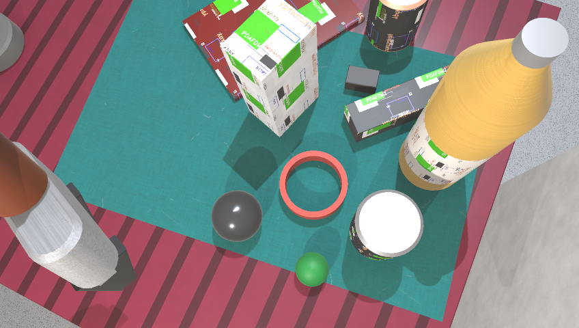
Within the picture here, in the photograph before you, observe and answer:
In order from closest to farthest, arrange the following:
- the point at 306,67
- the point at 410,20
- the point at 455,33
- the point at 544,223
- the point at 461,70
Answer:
the point at 461,70
the point at 306,67
the point at 410,20
the point at 455,33
the point at 544,223

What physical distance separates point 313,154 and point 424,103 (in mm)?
163

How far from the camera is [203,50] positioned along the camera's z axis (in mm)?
642

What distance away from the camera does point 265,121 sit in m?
0.59

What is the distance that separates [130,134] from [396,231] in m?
0.41

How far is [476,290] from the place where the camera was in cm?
122.6

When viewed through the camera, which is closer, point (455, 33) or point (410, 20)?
point (410, 20)

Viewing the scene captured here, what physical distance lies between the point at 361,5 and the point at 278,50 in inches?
10.98

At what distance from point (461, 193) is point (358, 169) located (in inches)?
5.56

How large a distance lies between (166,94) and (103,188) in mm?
167

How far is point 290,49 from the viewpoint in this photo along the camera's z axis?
0.44m

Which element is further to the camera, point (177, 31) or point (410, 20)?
point (177, 31)

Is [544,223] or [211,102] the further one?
[544,223]

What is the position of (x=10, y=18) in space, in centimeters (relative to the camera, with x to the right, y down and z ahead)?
(-46.3, -24.2, 69.9)

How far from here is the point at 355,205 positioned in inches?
22.62

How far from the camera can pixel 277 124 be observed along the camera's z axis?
0.56m

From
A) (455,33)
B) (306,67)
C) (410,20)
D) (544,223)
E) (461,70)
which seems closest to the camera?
(461,70)

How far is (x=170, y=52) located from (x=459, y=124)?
0.47 meters

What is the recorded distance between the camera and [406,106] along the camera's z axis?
563 millimetres

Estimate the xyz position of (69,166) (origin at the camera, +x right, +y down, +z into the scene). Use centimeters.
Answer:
(-32.5, 0.4, 62.3)

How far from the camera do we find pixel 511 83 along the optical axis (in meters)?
0.31

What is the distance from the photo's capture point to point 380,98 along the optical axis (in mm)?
569

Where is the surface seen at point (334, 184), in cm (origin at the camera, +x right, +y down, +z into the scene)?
(6.2, 2.9, 58.4)
